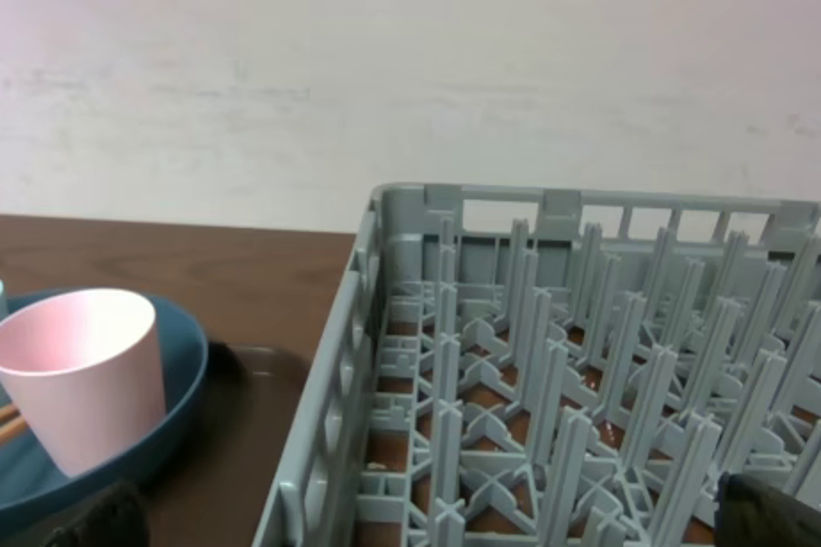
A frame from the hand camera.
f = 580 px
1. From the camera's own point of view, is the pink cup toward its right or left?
left
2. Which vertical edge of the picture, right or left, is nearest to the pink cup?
left
